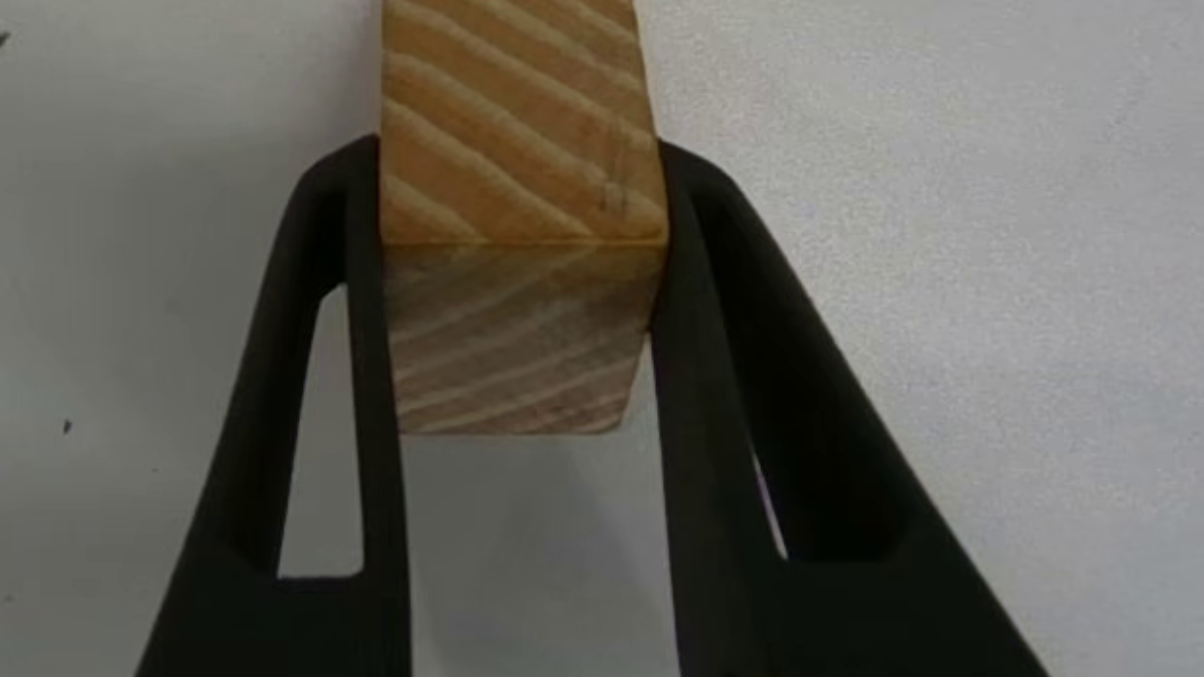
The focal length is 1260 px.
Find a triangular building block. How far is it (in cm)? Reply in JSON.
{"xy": [522, 164], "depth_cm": 11.0}
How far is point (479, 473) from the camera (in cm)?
14.0
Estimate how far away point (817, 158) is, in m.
0.14
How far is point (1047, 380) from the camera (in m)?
0.14
